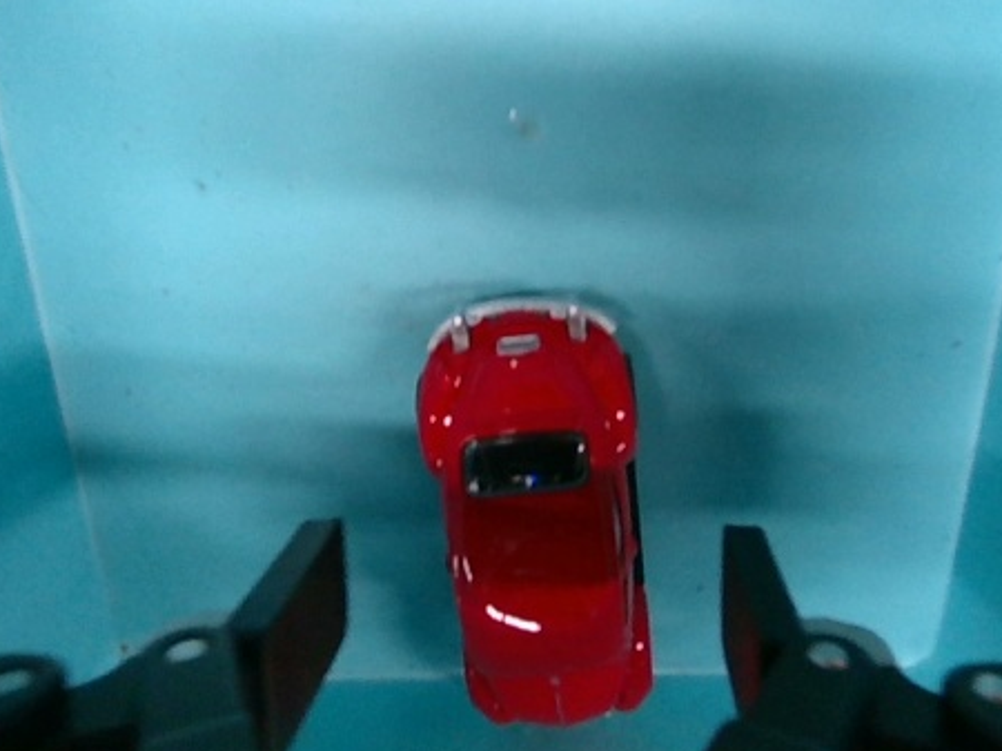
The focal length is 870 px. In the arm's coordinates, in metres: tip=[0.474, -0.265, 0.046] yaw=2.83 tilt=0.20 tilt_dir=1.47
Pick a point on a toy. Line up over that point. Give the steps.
Toy: pixel (537, 527)
Where the gripper would land: (539, 522)
Gap right in the image ≈ -0.001 m
Gap up in the image ≈ -0.001 m
Image right, in the arm's axes = (cos(yaw), sin(yaw)) = (cos(2.83), sin(2.83)) = (-0.952, 0.307)
Image up, in the arm's axes = (-sin(yaw), cos(yaw)) = (-0.307, -0.952)
Move = gap right · image right + gap up · image up = -0.001 · (-0.952, 0.307) + (-0.001) · (-0.307, -0.952) = (0.001, 0.001) m
Goal = tip + move = (0.474, -0.265) + (0.001, 0.001) = (0.475, -0.264) m
Distance to move = √(0.001² + 0.001²) = 0.001 m
Lined up to begin with (within 0.02 m)? 0.001 < 0.02, so yes
